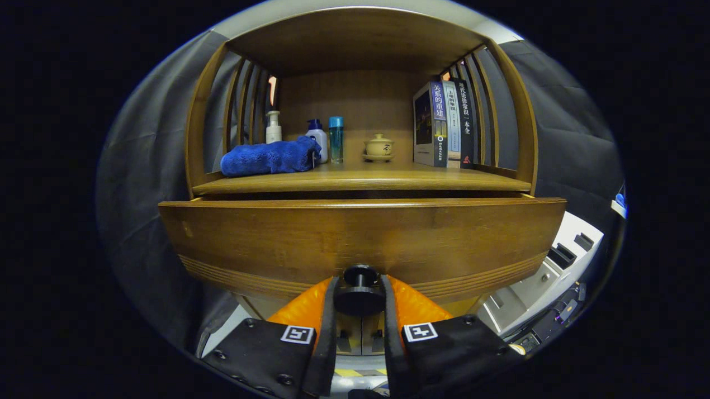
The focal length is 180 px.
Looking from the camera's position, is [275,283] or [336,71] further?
[336,71]

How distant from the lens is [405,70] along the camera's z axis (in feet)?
1.448

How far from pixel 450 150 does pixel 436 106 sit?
0.405ft

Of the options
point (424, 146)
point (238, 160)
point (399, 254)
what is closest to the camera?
point (399, 254)

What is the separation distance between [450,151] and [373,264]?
0.352 m

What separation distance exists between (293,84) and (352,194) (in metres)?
0.576

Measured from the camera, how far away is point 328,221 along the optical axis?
13.0 centimetres

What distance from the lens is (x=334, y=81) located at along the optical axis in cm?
47.3

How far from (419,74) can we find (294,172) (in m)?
0.577

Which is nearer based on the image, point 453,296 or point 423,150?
point 453,296

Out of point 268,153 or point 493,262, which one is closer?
point 493,262

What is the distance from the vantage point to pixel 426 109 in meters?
0.373

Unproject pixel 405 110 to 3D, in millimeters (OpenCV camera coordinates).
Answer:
(158, -330, 495)

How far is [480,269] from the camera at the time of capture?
0.139 m

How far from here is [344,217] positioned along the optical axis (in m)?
0.129

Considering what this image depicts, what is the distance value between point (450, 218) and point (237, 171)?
1.067 feet

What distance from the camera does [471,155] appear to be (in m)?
0.351

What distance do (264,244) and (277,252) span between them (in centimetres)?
1.4

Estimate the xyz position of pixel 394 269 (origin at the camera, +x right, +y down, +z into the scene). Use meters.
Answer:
(0.033, 0.068, 0.140)

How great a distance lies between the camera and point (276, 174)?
10.79 inches

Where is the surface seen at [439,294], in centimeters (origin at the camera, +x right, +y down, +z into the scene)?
(8.5, 11.0, 14.1)

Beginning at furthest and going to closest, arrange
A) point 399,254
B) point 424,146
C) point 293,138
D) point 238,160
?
point 293,138 → point 424,146 → point 238,160 → point 399,254

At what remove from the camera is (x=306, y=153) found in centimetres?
29.1
